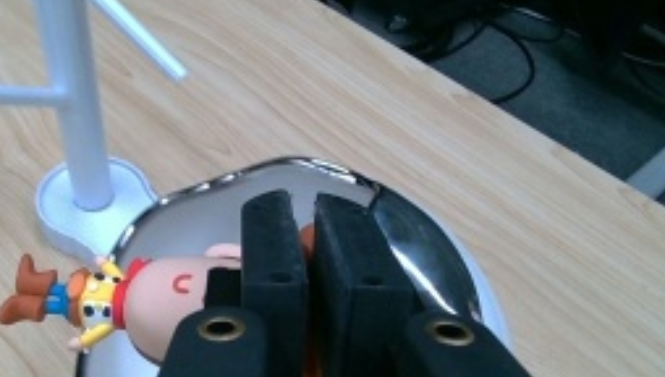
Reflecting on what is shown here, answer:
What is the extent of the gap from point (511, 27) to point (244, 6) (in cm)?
148.4

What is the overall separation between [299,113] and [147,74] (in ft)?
0.35

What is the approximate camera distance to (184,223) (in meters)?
0.20

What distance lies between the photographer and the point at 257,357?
2.60 inches

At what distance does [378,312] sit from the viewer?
78 millimetres

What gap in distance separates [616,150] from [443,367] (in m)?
1.54

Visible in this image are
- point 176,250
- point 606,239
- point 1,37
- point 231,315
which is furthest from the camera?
point 1,37

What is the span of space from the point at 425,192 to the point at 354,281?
0.27m

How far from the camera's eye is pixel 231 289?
0.300 feet

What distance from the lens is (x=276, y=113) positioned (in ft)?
1.22

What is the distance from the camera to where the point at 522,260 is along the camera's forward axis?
320 millimetres

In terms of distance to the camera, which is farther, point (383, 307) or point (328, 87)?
point (328, 87)

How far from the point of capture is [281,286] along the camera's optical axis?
0.256 ft

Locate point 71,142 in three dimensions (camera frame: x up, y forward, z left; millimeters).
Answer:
(21, 244, 117)

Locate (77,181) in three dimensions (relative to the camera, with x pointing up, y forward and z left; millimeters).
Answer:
(3, 261, 123)

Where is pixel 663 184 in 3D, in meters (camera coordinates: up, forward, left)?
(0.005, 1.365, -0.724)

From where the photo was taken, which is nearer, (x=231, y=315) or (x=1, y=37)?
(x=231, y=315)

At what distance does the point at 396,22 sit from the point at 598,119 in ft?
1.84

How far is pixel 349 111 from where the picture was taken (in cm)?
38.3

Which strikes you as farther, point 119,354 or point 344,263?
point 119,354

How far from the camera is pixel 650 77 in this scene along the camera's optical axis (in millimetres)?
1701

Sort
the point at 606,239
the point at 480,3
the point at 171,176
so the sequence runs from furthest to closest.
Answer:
the point at 480,3, the point at 606,239, the point at 171,176

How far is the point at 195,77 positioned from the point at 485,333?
1.121 ft
